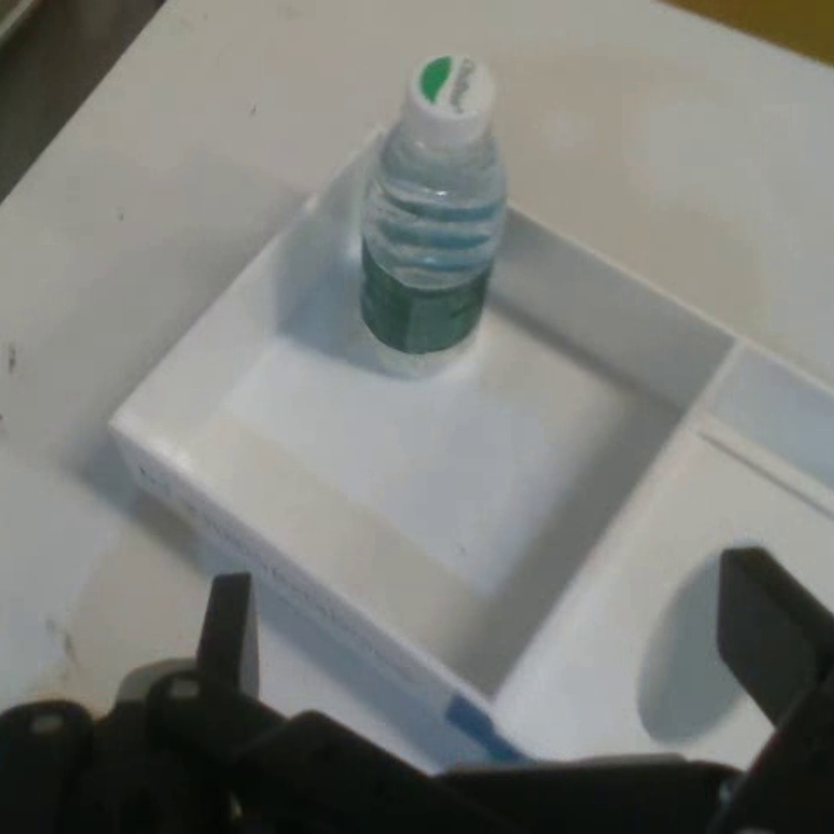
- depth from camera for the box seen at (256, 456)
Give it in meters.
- I'd estimate 0.519 meters.
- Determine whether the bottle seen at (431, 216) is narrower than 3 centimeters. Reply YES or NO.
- NO.
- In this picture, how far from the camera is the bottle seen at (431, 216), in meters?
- The bottle seen at (431, 216) sits about 0.424 meters away.
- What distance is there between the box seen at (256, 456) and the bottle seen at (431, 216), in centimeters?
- 15.7 centimeters or so.
